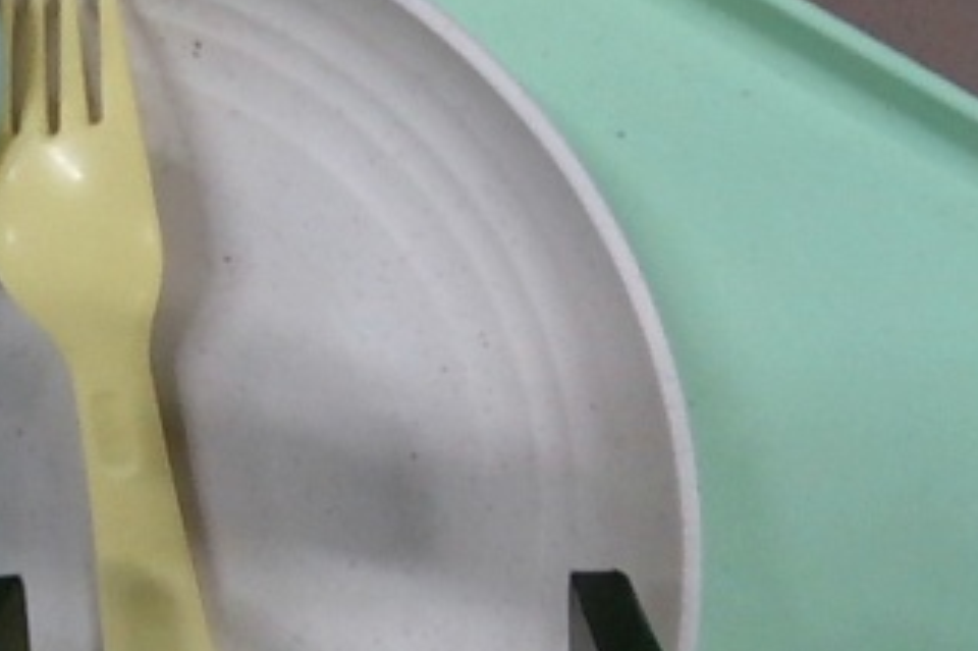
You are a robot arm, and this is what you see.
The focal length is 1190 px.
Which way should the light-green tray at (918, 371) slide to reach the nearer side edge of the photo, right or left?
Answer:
Right.
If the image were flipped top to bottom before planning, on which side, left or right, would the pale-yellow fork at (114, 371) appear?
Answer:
Left.
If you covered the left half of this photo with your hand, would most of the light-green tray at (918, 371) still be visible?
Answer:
Yes.
